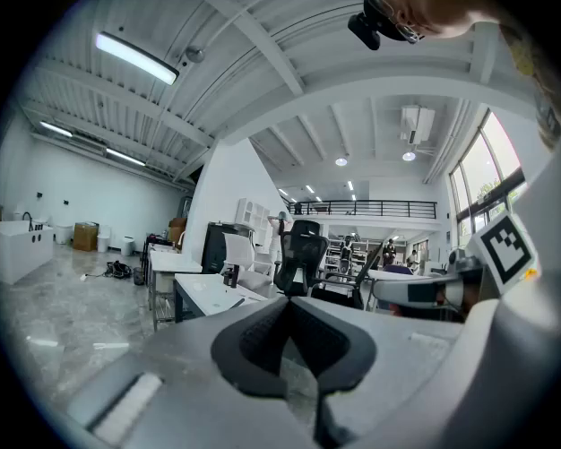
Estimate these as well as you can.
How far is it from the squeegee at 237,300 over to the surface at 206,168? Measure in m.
1.98 m
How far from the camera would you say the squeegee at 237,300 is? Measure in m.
0.72 m
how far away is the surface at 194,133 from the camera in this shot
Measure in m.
1.90 m
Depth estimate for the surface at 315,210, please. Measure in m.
6.71 m
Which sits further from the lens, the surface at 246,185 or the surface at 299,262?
the surface at 246,185
